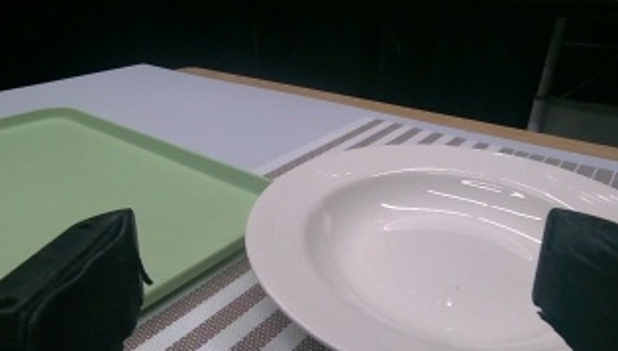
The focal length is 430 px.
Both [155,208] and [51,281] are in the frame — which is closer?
[51,281]

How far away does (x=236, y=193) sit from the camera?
1.044 ft

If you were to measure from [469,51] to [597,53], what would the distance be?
1.542ft

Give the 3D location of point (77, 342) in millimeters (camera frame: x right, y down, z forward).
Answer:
(-36, 26, 63)

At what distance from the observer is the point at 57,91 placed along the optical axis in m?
0.62

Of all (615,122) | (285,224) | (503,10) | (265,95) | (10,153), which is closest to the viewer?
(285,224)

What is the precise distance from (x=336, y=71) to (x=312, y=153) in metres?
1.43

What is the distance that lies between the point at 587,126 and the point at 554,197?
1.44 m

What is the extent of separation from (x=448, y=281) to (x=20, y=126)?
478 millimetres

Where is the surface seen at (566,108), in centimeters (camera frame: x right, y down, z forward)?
(88.6, -22.8, 150.1)

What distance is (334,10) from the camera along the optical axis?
1.66 metres

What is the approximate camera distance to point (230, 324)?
201 millimetres

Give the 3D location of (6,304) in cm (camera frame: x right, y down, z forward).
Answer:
(-4.1, 1.8, 5.6)

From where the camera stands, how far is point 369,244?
250 mm

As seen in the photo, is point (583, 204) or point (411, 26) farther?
point (411, 26)

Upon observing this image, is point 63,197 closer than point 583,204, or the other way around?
point 583,204

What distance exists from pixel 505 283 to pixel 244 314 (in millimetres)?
135

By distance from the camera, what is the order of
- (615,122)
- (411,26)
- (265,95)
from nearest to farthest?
(265,95) < (615,122) < (411,26)

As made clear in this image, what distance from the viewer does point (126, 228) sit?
0.08m

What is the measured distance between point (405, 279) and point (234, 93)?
442 mm

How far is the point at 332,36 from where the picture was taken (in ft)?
5.59

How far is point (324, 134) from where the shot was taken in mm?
438

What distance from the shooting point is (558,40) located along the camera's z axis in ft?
4.74
